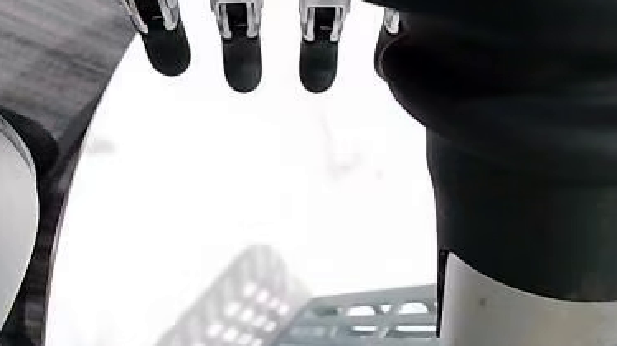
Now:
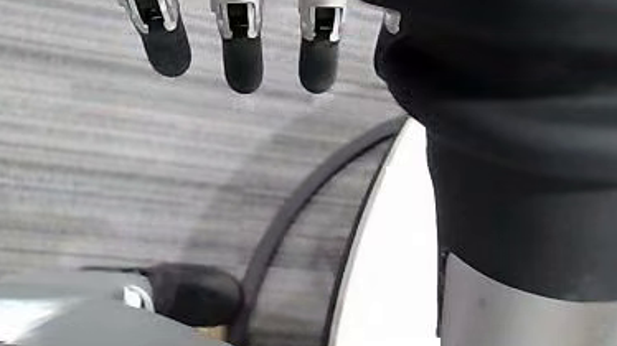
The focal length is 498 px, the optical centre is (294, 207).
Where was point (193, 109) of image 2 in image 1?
out of view
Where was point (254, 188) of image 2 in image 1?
[84, 61]
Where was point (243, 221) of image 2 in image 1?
[66, 89]
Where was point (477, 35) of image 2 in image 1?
on the gripper
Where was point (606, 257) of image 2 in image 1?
on the gripper
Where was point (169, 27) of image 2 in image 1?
on the gripper
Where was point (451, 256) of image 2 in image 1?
on the gripper
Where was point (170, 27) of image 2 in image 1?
on the gripper
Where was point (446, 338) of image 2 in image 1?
on the gripper
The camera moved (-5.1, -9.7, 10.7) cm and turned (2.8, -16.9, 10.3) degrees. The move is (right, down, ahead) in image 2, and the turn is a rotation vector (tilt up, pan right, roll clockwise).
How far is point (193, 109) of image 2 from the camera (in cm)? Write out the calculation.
Same point in image 1: out of view, so can't triangulate
Depth by eye ~ 59.6 cm
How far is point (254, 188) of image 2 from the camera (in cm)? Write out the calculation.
Same point in image 1: (84, 61)
Lens distortion: small
Corrected for the turn = (84, 61) rotated by (-2.8, 16.9, -10.3) degrees = (225, 121)
Shift in y = 121 - 188 = -67 px
Pixels from centre = 121 - 207 = -86 px
Depth = (focal length * move down - pixels from centre * move ahead) / shift = (498 * (-9.7) - (-86) * 10.7) / (-67) = (-4830.6 - (-920.2)) / (-67) = -3910.4 / (-67) = 58.4 cm
